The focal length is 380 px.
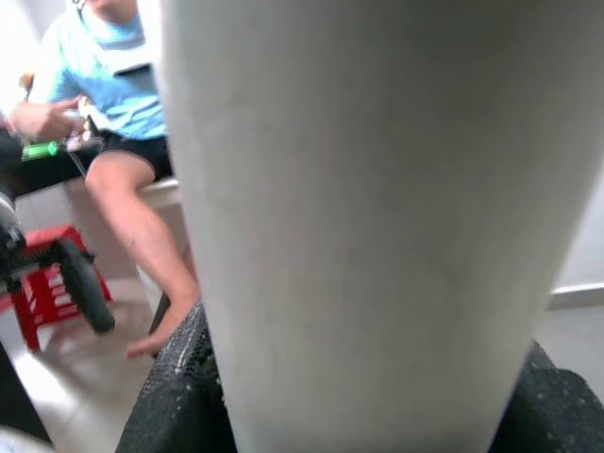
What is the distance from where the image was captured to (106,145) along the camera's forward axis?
93.3cm

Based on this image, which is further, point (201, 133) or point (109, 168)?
point (109, 168)

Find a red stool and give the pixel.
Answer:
(42, 282)

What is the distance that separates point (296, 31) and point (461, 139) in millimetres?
24

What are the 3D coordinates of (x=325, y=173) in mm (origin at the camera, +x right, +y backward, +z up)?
(3, -49, 6)

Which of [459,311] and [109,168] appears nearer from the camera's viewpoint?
[459,311]

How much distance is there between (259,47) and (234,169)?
0.052ft

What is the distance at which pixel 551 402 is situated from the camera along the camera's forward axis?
6.1 centimetres

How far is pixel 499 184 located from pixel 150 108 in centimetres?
104.7

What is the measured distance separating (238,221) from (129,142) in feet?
3.28

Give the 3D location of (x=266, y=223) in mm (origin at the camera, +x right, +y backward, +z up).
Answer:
(-5, -54, 0)

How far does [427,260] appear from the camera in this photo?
5.2 centimetres

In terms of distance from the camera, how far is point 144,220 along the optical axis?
86.2 cm

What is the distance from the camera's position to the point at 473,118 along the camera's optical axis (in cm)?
4.6

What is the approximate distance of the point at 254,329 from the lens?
0.198 ft

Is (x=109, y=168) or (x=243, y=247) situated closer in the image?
(x=243, y=247)

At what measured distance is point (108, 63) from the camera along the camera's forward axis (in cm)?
97.1

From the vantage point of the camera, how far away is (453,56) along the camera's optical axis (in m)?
0.04

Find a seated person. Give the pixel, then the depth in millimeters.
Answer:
(105, 110), 982 millimeters
